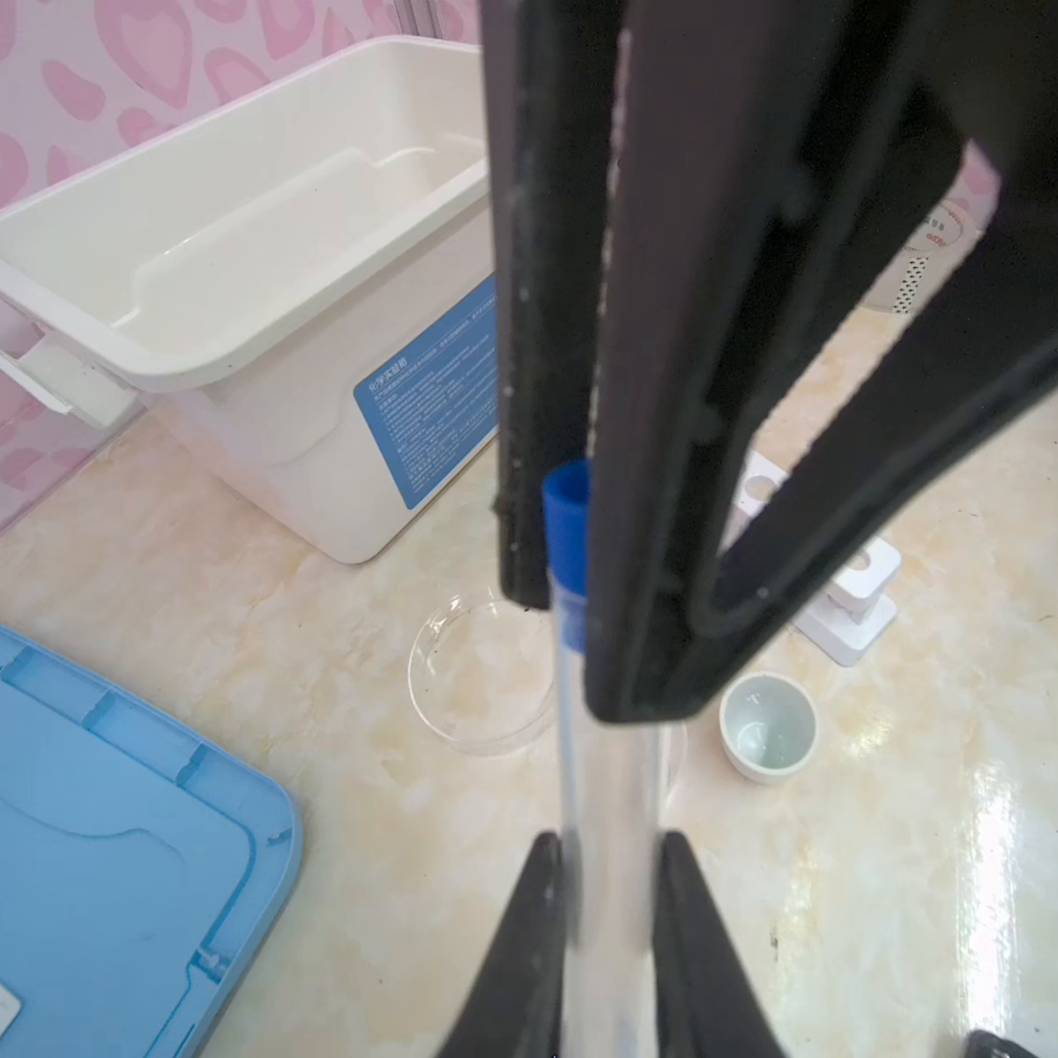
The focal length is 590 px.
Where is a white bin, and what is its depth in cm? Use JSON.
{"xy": [249, 277], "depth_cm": 43.3}
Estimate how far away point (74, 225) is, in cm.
34.8
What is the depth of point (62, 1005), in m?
0.256
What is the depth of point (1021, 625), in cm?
32.5
